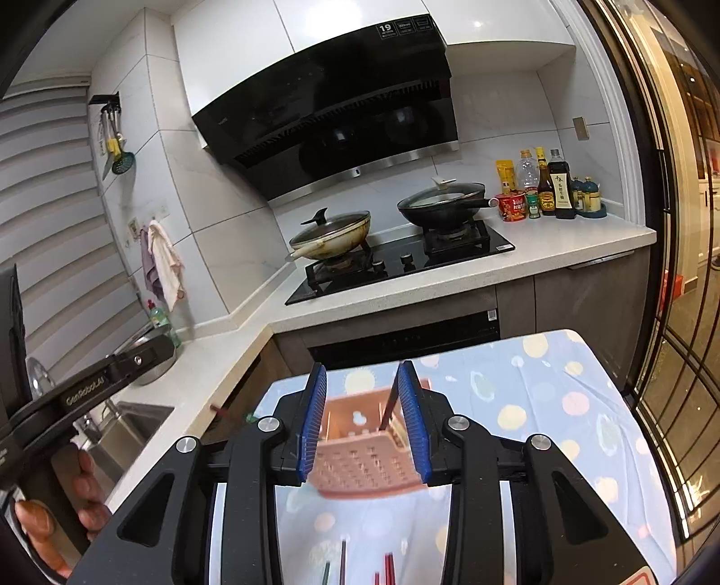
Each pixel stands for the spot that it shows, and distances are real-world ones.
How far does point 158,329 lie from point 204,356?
0.279 metres

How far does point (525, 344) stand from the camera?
446mm

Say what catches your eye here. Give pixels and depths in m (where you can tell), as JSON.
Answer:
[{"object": "dark chopstick", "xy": [388, 407]}, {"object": "basket", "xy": [365, 468], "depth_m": 0.274}]

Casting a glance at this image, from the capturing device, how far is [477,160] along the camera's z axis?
3.370 ft

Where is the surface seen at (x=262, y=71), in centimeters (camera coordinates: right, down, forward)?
(-32.2, -74.4, 62.5)

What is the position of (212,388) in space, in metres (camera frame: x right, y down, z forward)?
(-0.354, 0.204, 0.572)

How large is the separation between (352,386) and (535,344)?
35.5 cm

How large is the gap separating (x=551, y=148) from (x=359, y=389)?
51.45 inches

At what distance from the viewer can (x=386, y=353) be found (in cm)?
83.2

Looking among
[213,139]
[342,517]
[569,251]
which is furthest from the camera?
[213,139]

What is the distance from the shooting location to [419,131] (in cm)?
92.4

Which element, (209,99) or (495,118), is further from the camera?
(495,118)

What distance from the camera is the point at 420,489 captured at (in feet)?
0.973

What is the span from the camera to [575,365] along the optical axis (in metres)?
0.364

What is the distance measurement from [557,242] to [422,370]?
0.584 meters

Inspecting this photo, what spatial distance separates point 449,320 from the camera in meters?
0.750

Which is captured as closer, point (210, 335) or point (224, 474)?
point (224, 474)

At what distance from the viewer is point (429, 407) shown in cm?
8.7
